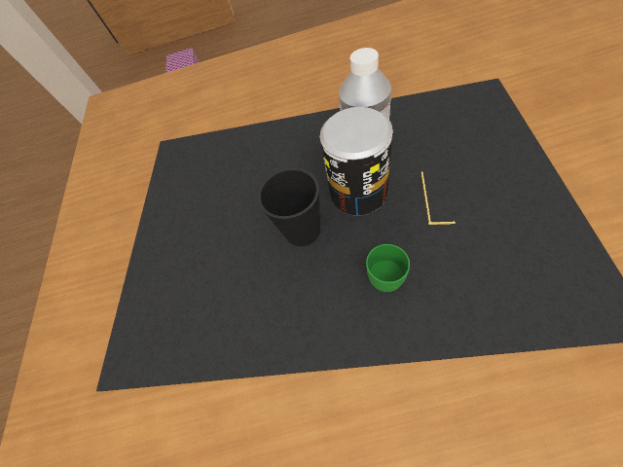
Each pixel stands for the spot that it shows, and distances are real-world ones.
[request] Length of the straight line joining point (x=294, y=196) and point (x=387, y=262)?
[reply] 5 inches.
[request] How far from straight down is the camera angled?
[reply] 31°.
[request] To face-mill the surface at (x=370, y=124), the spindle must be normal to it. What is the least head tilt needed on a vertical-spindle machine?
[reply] 0°.
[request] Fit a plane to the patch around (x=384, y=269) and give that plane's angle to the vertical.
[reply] 90°.
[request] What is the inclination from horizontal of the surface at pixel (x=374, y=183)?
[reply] 90°.
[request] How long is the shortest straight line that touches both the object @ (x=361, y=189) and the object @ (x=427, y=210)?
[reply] 2 inches.
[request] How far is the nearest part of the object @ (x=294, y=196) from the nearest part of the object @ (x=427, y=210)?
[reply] 5 inches.
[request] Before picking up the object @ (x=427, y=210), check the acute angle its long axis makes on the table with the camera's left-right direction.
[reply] 87°.
